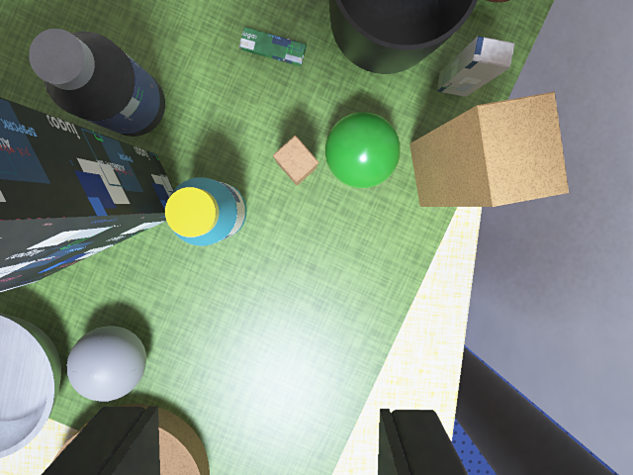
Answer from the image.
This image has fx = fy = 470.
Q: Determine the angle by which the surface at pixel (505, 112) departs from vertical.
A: 90 degrees.
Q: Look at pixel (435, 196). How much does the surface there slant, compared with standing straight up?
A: 0 degrees.
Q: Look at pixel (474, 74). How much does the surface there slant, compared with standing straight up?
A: 0 degrees.
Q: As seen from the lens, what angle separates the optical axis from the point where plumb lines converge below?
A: 4 degrees.
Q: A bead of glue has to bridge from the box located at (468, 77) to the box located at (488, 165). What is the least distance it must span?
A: 3.2 centimetres.
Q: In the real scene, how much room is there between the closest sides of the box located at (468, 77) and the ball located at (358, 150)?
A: 5.4 centimetres.
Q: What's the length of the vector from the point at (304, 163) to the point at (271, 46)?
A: 11.5 centimetres.
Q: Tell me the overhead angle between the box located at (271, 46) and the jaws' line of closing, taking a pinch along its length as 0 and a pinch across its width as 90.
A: 14 degrees.
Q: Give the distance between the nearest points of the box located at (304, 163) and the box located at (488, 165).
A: 7.9 centimetres.
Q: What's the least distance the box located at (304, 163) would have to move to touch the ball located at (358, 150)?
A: 0.8 centimetres.
